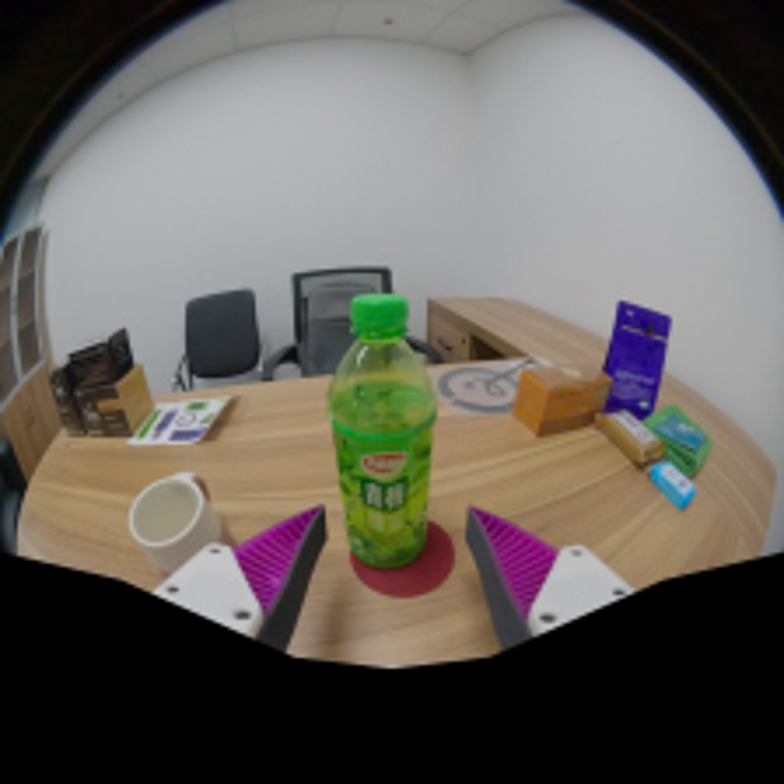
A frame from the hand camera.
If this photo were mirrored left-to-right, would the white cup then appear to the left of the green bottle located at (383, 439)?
no
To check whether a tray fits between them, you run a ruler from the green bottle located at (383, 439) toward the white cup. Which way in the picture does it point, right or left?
left
